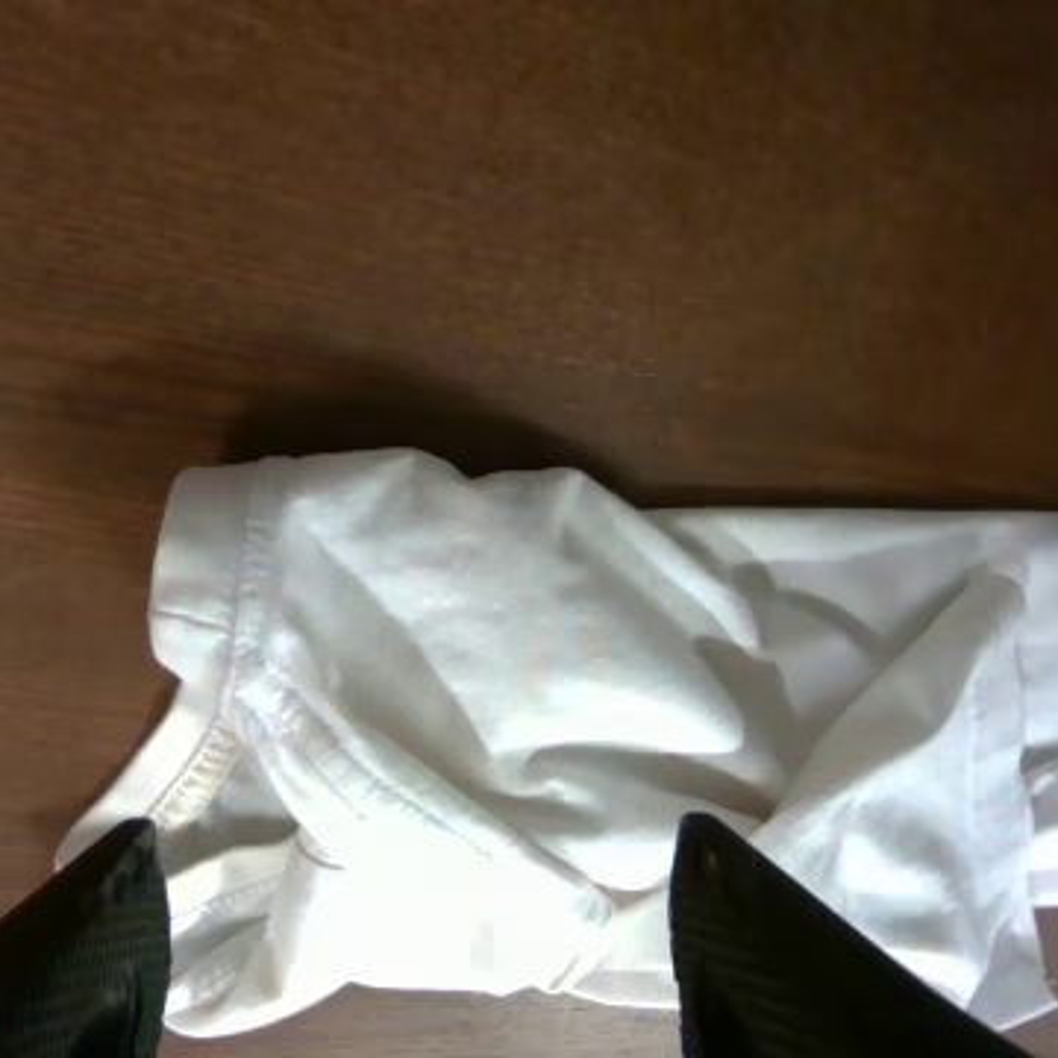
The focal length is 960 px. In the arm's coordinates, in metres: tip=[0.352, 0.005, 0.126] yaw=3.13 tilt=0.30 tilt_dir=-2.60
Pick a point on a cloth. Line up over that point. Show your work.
Cloth: at (504, 671)
Going straight down, the gripper lands at: (286, 548)
Error right in the image ~ 0.048 m
Error up in the image ~ -0.033 m
Image right, in the arm's axes = (cos(yaw), sin(yaw)) = (cos(3.13), sin(3.13)) = (-1.000, 0.012)
Image up, in the arm's axes = (-sin(yaw), cos(yaw)) = (-0.012, -1.000)
Move = error right * image right + error up * image up = 0.048 * (-1.000, 0.012) + (-0.033) * (-0.012, -1.000) = (-0.048, 0.034) m
New position = tip + move = (0.352, 0.005) + (-0.048, 0.034) = (0.304, 0.039) m
Distance to move = sqrt((-0.048)**2 + 0.034**2) = 0.059 m
Lined up to begin with (within 0.02 m)? 0.059 >= 0.02, so no
